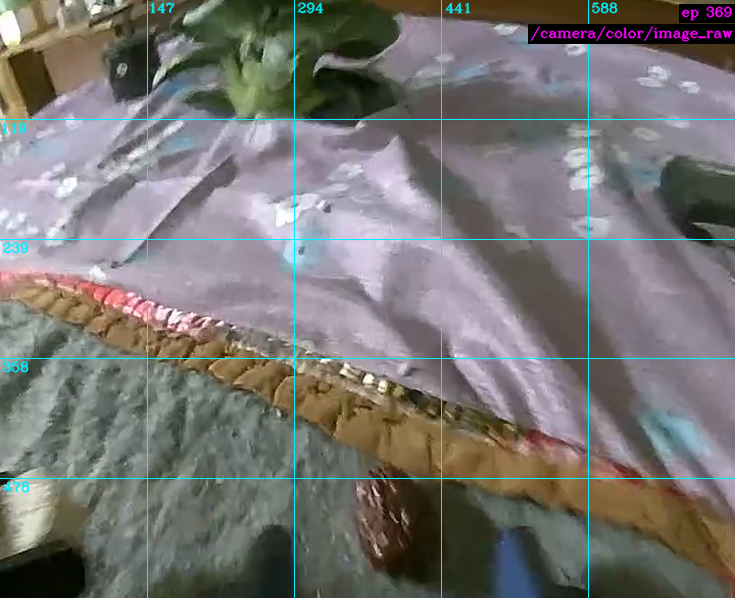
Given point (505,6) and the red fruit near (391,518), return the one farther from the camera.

Point (505,6).

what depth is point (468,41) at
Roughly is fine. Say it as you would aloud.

Eighteen inches.

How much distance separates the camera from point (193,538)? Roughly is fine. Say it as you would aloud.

Six inches.

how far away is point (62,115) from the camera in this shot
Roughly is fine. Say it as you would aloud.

Twenty inches.

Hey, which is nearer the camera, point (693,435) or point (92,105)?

Point (693,435).

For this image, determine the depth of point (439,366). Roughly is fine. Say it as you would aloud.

Seven inches.

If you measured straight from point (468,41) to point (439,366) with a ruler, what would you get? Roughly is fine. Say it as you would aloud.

Sixteen inches.

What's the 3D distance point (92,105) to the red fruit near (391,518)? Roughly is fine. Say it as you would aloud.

Twenty-one inches.

